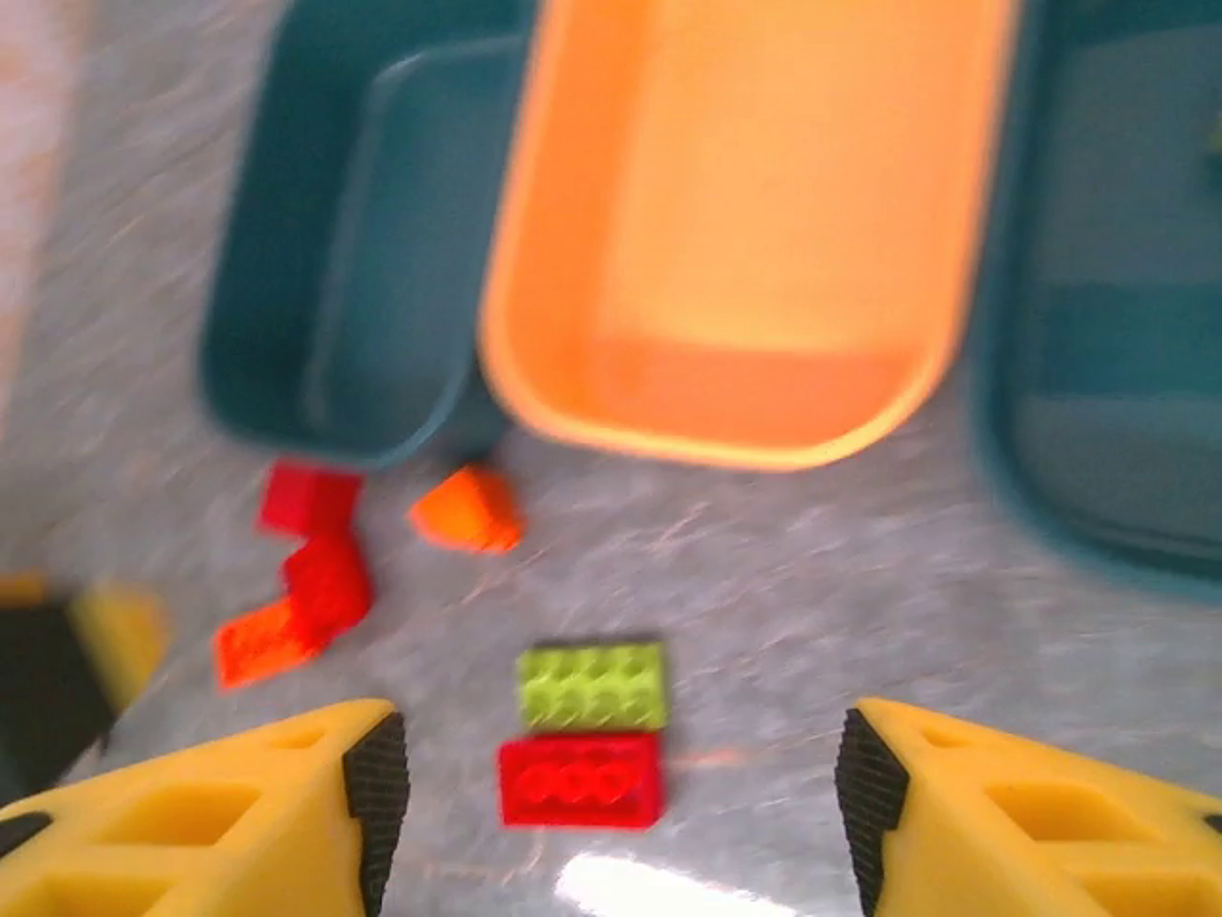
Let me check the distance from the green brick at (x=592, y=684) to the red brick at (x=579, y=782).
Approximately 37mm.

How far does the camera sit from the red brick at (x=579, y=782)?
Approximately 288mm.

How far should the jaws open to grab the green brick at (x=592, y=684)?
Approximately 34mm.

